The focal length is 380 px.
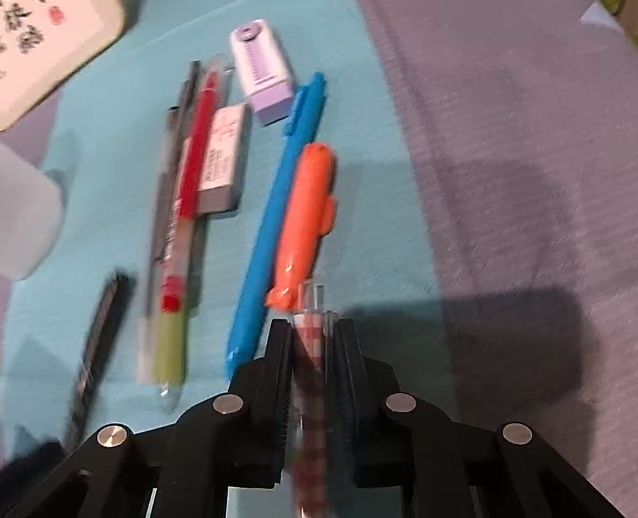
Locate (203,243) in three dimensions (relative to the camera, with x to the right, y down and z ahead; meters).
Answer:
(-0.049, -0.006, 0.159)

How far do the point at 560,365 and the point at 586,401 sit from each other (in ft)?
0.06

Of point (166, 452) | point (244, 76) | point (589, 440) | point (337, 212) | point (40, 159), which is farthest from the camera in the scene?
point (40, 159)

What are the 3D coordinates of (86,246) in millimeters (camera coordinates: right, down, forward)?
(-126, -5, 181)

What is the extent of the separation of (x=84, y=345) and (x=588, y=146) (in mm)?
246

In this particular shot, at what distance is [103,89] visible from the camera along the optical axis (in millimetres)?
234

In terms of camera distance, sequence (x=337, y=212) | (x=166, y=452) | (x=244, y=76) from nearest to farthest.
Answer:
1. (x=166, y=452)
2. (x=337, y=212)
3. (x=244, y=76)

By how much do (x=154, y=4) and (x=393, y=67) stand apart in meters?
0.25

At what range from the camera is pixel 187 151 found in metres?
0.17

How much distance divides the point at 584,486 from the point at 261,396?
2.93 inches

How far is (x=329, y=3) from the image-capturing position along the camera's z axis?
0.20 meters

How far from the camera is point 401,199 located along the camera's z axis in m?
0.14

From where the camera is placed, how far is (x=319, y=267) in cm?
14.1

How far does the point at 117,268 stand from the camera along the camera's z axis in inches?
6.65

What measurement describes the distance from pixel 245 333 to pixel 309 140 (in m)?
0.08

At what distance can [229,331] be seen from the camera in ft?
0.46

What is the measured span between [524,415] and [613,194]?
9.1 centimetres

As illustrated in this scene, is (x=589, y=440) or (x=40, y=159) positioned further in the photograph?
(x=40, y=159)

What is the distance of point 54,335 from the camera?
0.17 m

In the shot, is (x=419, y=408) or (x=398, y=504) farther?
(x=398, y=504)

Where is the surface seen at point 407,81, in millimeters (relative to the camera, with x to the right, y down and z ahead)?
(42, -82, 160)

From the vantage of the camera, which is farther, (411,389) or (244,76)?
(244,76)

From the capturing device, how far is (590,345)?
0.338ft
